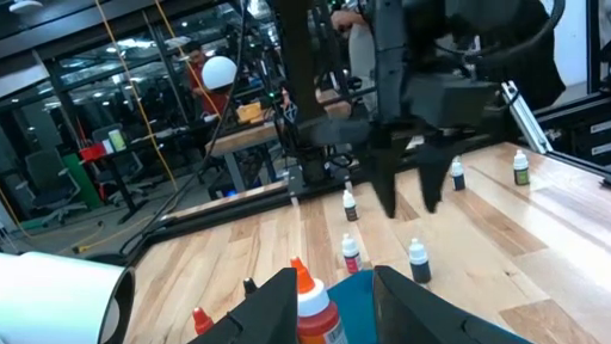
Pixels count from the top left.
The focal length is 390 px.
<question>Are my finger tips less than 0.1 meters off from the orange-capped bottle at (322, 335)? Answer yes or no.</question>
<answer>No</answer>
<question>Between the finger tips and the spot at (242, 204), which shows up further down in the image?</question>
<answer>The finger tips</answer>
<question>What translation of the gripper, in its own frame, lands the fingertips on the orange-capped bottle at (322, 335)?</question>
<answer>0.004 meters right, 0.117 meters down, 0.134 meters forward</answer>
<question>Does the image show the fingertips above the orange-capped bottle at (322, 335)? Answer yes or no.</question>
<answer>Yes</answer>
